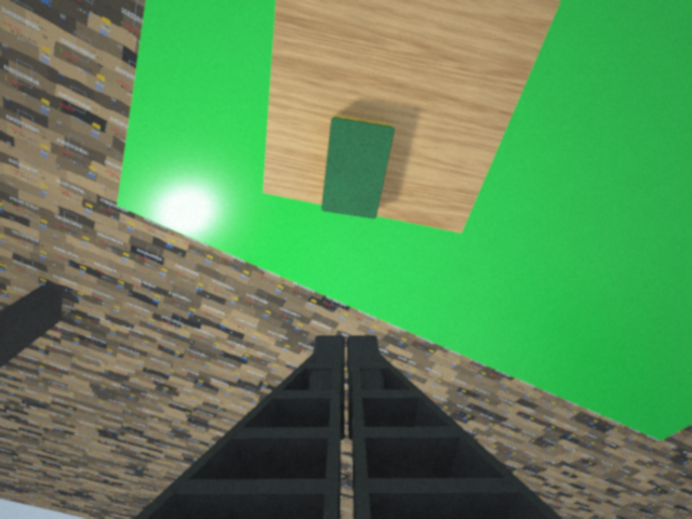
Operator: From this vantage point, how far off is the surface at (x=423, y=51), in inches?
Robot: 12.1
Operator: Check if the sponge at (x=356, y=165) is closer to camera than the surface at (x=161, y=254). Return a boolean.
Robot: true
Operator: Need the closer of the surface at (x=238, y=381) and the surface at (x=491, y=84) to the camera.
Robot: surface at (x=491, y=84)
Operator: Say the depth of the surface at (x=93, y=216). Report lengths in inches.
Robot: 56.0
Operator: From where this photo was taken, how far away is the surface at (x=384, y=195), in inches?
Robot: 15.0
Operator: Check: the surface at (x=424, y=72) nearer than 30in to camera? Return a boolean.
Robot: true
